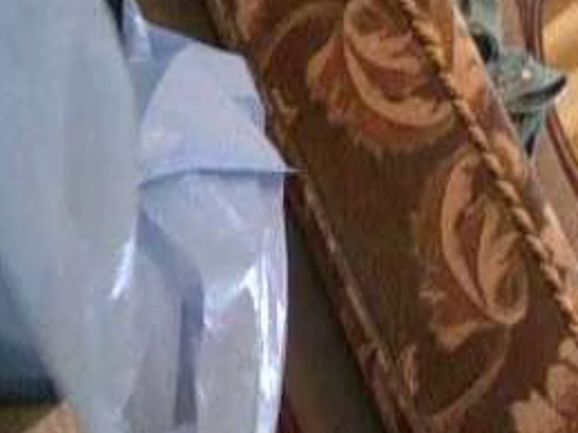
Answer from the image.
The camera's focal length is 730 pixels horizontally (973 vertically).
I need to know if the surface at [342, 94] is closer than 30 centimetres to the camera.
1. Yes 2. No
2
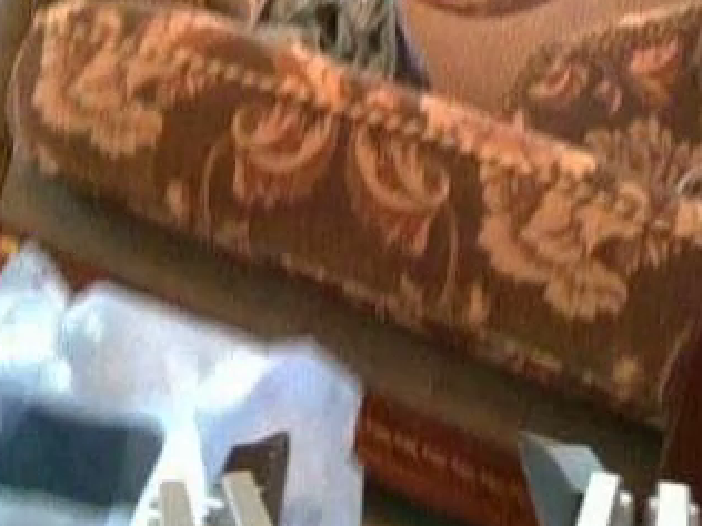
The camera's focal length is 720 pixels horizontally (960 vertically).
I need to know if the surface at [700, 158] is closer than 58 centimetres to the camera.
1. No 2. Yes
1
